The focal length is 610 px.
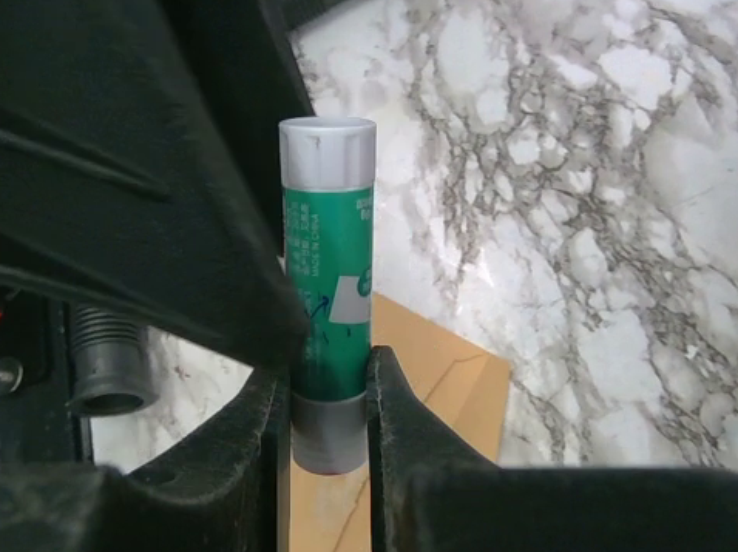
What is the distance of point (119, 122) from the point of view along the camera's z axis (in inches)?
3.67

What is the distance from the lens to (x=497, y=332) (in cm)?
39.2

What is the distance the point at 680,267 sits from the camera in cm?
37.9

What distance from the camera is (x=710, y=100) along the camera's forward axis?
1.353 ft

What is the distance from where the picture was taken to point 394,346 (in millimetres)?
401

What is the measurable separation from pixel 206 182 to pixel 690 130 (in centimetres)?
40.6

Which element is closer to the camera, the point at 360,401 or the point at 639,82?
the point at 360,401

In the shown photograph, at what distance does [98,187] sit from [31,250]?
18mm

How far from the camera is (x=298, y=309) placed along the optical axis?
106 millimetres

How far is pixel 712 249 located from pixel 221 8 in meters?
0.350

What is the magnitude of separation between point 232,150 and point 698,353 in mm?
323

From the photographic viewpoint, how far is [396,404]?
10.3 centimetres

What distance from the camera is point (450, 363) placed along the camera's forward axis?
38.9 centimetres

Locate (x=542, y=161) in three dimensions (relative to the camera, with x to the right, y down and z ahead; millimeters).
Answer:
(122, -81, 425)

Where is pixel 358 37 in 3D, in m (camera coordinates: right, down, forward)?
(-0.008, -0.197, 0.500)

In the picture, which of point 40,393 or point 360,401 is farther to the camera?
point 40,393

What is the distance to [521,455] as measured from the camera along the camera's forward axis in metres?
0.363

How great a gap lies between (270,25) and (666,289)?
32.4 centimetres

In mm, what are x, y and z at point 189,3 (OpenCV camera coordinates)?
(-41, -62, 138)

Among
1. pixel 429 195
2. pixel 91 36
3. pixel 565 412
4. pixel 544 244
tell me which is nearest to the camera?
pixel 91 36

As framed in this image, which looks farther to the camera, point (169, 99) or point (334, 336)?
point (334, 336)

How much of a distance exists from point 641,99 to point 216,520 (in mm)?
448

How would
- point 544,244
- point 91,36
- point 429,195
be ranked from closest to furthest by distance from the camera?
1. point 91,36
2. point 544,244
3. point 429,195
